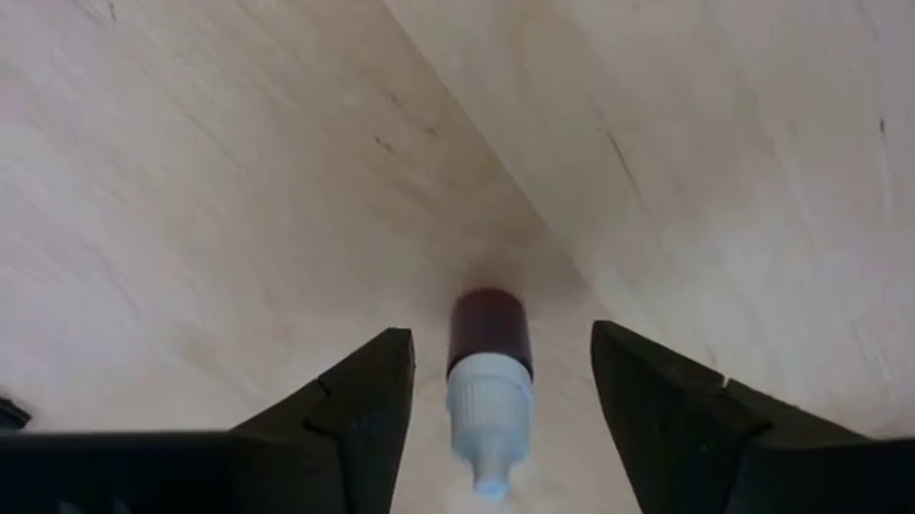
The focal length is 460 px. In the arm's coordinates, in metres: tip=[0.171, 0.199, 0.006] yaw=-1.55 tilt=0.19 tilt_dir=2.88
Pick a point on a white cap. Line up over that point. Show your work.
White cap: pixel (489, 374)
Where the gripper would land: (504, 337)
Gap right in the image ≈ -0.004 m
Gap up in the image ≈ 0.003 m
Image right, in the arm's axes = (cos(yaw), sin(yaw)) = (cos(-1.55), sin(-1.55)) = (0.021, -1.000)
Image up, in the arm's axes = (-sin(yaw), cos(yaw)) = (1.000, 0.021)
Move = gap right · image right + gap up · image up = -0.004 · (0.021, -1.000) + 0.003 · (1.000, 0.021) = (0.003, 0.004) m
Target = tip + move = (0.171, 0.199) + (0.003, 0.004) = (0.174, 0.203) m
Distance to move = √(0.003² + 0.004²) = 0.005 m
Already lined up (within 0.02 m)? 0.005 < 0.02, so yes
